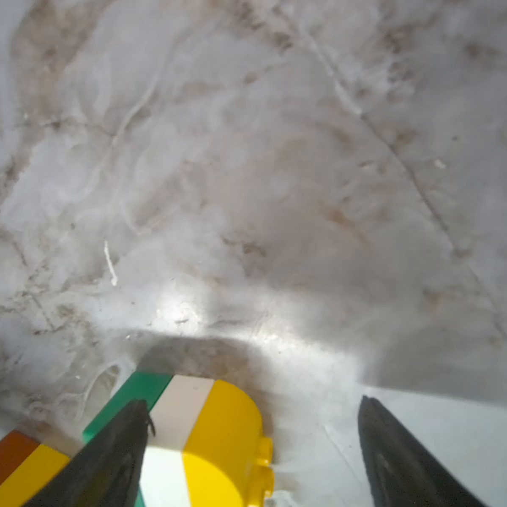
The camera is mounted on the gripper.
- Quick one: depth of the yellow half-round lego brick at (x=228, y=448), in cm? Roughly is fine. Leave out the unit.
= 10
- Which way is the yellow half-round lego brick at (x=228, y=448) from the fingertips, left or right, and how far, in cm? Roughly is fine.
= 1 left
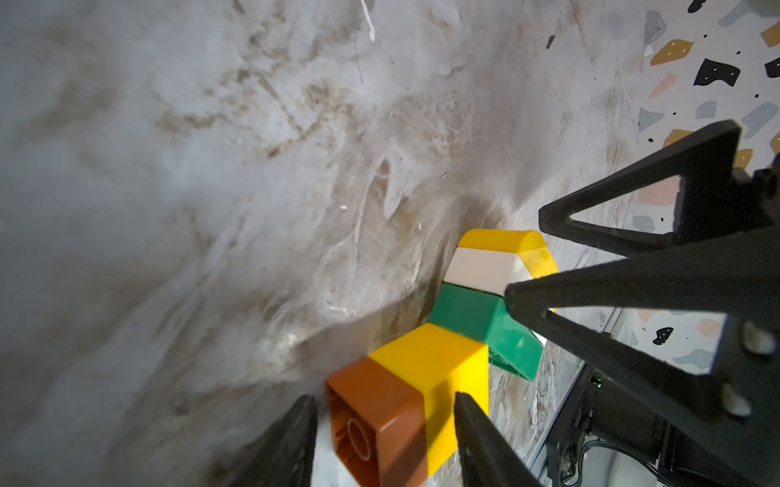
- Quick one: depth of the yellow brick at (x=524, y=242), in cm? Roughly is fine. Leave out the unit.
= 13
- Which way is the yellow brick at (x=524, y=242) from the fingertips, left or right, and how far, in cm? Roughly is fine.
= 7 right
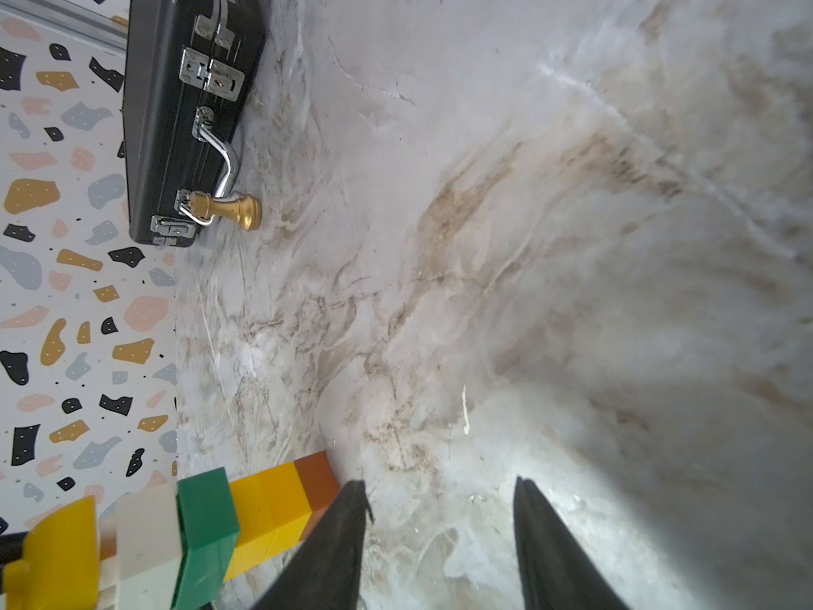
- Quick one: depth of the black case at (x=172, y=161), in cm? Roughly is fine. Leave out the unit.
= 33
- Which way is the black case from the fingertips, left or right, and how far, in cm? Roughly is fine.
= 26 left
